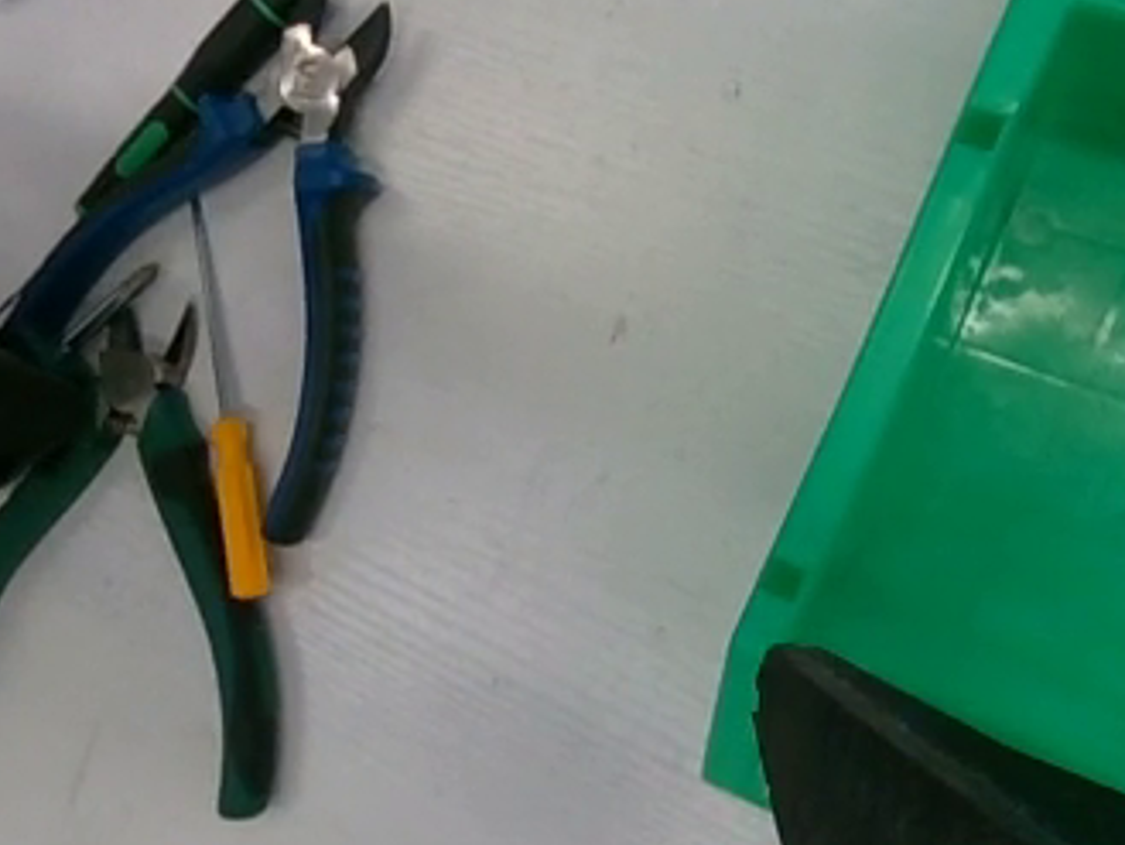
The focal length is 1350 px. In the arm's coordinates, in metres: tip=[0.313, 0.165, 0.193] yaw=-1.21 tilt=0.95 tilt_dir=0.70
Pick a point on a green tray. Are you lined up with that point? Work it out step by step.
Green tray: at (897, 497)
Spot straight below the gripper: (701, 584)
Error right in the image: about 0.046 m
Error up in the image: about 0.021 m
Image right, in the arm's axes = (cos(yaw), sin(yaw)) = (cos(-1.21), sin(-1.21)) = (0.353, -0.936)
Image up, in the arm's axes = (-sin(yaw), cos(yaw)) = (0.936, 0.353)
Move = error right * image right + error up * image up = 0.046 * (0.353, -0.936) + 0.021 * (0.936, 0.353) = (0.036, -0.036) m
Target = tip + move = (0.313, 0.165) + (0.036, -0.036) = (0.349, 0.129) m
Distance to move = sqrt(0.036^2 + (-0.036)^2) = 0.051 m
Lined up (within 0.02 m)? 0.051 >= 0.02, so no
